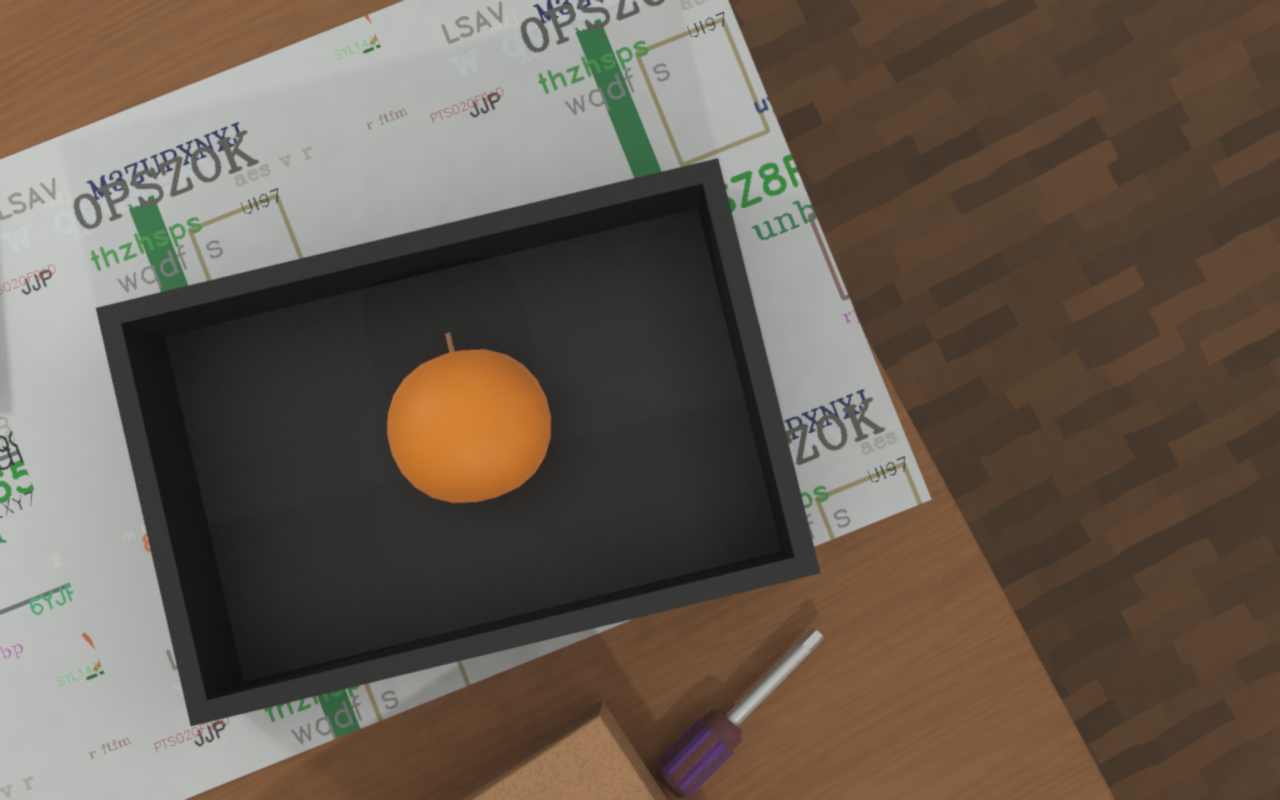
Along the viewing direction, how far away is the point at (560, 503) in millimeters?
=> 845 millimetres
Find the distance between the screwdriver at pixel (723, 728) and the point at (491, 789). Give it in millimeters.
=> 119 millimetres
How far would I have to move to get from the point at (110, 687) to the point at (560, 503) in a straight line in millimeters?
=> 247 millimetres
What is the depth value of the screwdriver at pixel (723, 728) in millimeters?
=> 821 millimetres
Length of the straight line joining the point at (537, 488) and the point at (634, 553) in millimeters?
=> 59 millimetres
What's the camera depth reading for the point at (491, 789) in millimeters?
=> 785 millimetres
